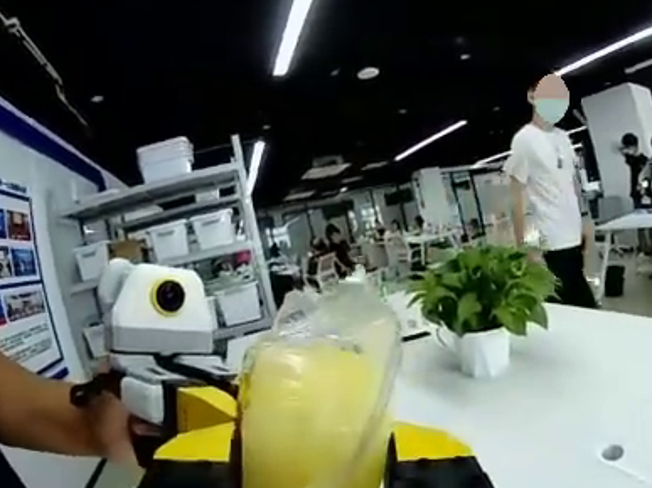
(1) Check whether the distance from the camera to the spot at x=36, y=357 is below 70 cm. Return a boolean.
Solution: false
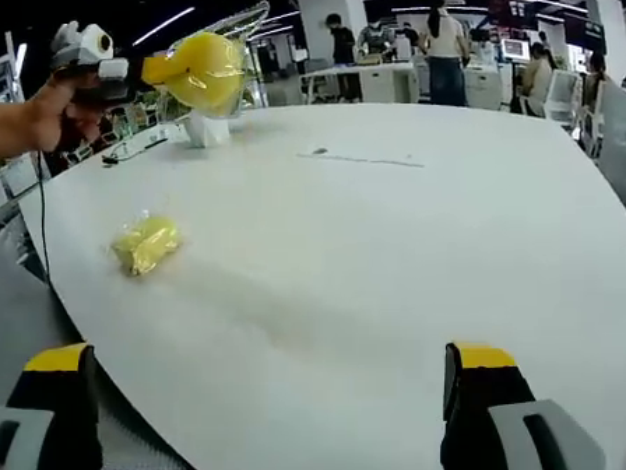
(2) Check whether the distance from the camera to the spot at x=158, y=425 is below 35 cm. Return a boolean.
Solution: true
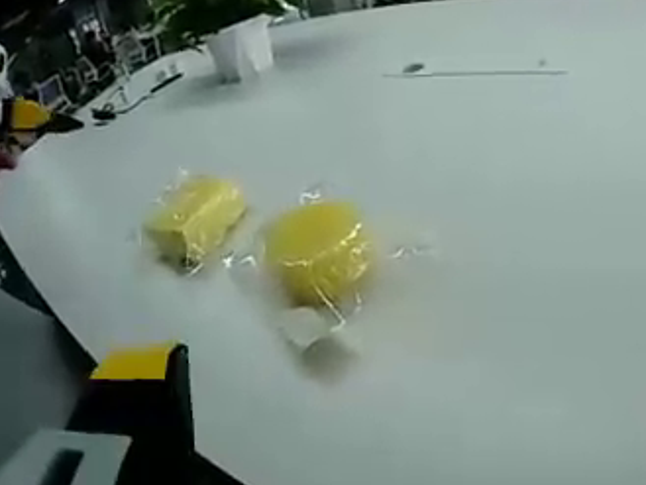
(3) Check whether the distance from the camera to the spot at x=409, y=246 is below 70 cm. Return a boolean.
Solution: true
